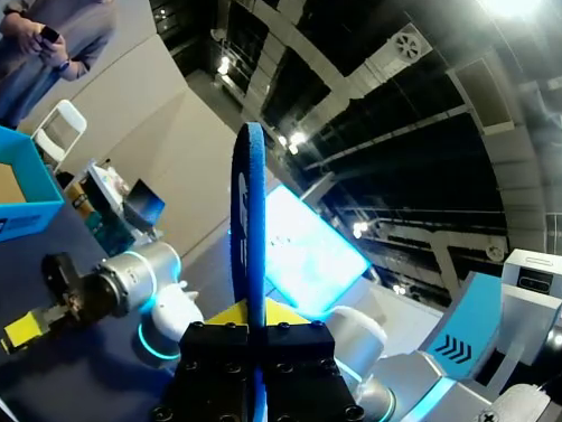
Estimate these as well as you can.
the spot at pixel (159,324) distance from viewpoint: 32.1cm
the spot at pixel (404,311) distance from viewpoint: 239.9cm
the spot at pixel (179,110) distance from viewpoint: 225.8cm
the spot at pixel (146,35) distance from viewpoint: 151.2cm
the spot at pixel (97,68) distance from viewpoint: 140.4cm
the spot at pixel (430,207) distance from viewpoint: 498.3cm
